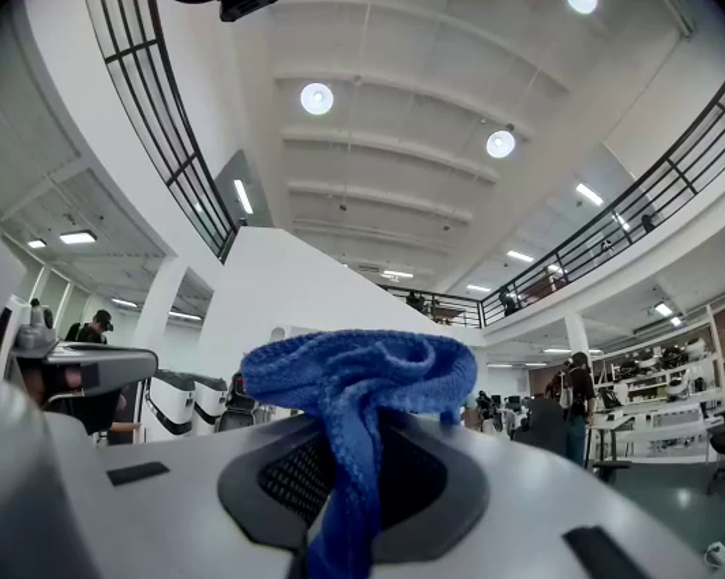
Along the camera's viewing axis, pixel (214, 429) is 153 centimetres out.
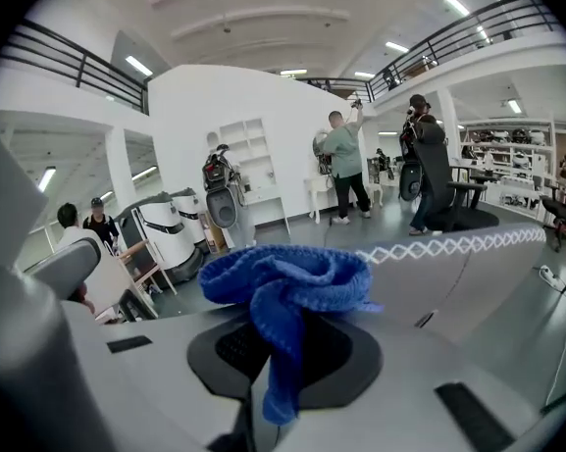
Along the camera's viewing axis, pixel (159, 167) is 211 centimetres out.
